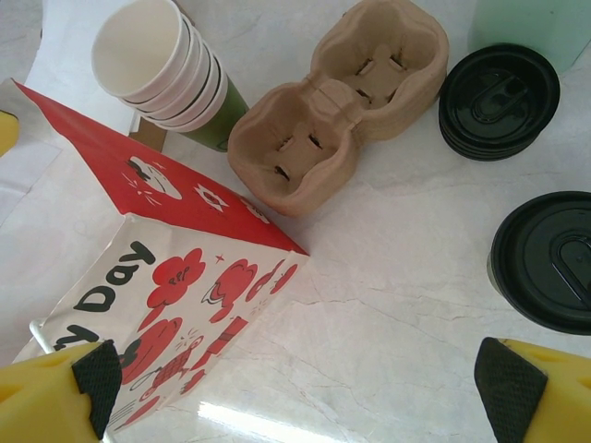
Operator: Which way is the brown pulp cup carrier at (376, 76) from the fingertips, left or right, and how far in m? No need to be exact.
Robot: right 0.08
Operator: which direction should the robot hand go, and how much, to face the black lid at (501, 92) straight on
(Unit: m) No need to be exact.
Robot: right 0.18, then up 0.04
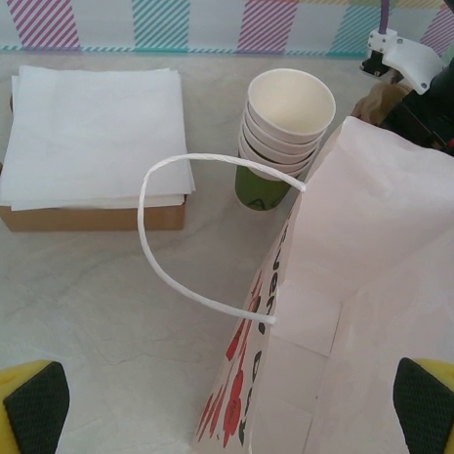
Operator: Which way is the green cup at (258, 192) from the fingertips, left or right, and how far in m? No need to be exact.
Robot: right 0.04
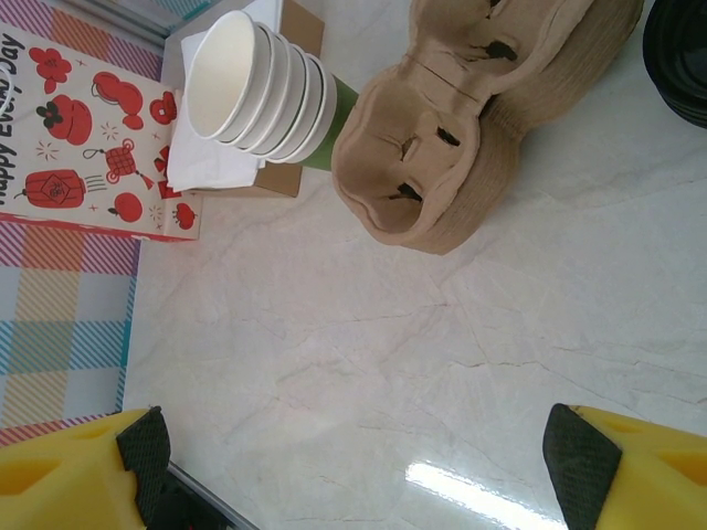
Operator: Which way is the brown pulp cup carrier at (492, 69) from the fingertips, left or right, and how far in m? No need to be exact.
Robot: right 0.08
